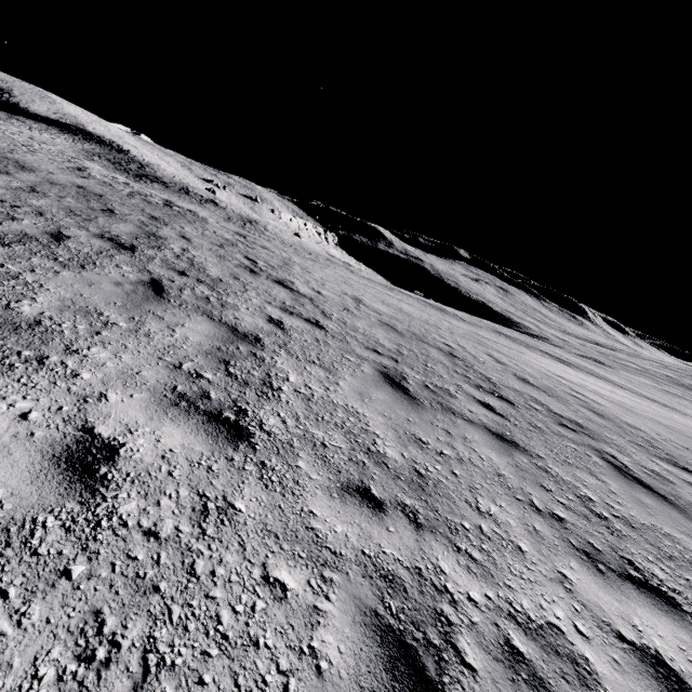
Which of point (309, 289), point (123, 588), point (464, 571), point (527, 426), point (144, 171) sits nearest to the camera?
point (123, 588)

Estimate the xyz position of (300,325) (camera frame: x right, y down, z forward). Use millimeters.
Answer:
(-867, -378, 6531)

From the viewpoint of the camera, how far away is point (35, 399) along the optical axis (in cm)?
255

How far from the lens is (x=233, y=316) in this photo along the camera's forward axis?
5.67m

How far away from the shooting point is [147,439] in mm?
2594

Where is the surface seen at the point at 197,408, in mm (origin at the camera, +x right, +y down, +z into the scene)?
(-1361, 569, 3168)

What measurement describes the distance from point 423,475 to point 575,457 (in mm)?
3528

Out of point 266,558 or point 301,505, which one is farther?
point 301,505

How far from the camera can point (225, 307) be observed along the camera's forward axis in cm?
591

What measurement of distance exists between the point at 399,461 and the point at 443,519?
723 mm

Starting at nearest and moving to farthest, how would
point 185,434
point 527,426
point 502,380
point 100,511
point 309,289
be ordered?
point 100,511 → point 185,434 → point 527,426 → point 502,380 → point 309,289

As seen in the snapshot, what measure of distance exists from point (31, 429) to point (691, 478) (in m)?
10.0

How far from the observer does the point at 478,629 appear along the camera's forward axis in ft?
7.00

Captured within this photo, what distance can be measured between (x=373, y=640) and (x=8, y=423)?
2.62 metres

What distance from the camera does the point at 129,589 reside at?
165 centimetres

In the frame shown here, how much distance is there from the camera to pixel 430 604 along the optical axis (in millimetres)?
2172

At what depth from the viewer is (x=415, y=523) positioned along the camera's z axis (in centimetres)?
282

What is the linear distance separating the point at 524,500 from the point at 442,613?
2.12m

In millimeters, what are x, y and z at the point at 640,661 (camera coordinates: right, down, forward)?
(2014, 2155, 2365)

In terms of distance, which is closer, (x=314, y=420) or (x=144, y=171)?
(x=314, y=420)

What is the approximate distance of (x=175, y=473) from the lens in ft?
7.87

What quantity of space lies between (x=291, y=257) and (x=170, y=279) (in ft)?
32.9
